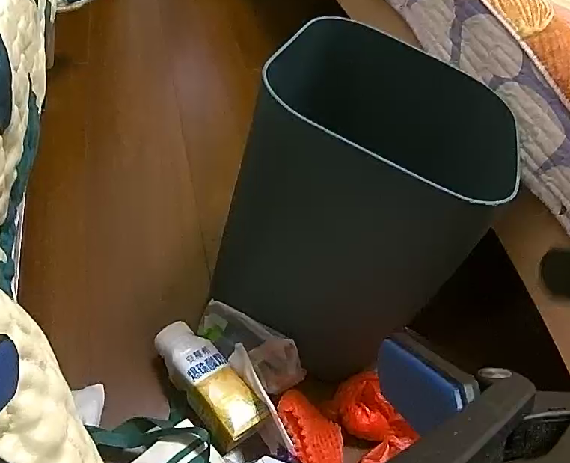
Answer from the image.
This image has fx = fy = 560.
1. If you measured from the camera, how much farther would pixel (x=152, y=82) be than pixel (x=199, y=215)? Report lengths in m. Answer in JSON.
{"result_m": 0.163}
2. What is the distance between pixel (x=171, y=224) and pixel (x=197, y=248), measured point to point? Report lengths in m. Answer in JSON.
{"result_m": 0.049}
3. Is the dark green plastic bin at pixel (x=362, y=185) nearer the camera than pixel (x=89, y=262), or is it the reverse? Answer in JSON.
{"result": "dark green plastic bin at pixel (x=362, y=185)"}
